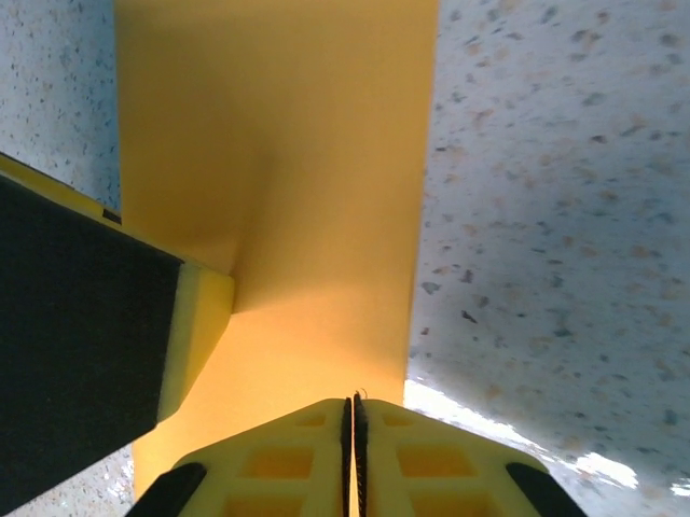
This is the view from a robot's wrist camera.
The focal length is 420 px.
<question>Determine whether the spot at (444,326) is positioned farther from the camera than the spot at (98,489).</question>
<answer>No.</answer>
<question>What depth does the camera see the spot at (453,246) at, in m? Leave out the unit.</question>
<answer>0.104</answer>
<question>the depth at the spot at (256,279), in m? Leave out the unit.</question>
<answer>0.133</answer>
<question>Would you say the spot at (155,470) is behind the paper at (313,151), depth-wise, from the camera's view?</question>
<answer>Yes.</answer>
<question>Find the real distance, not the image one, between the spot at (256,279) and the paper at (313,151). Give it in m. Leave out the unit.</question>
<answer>0.044</answer>
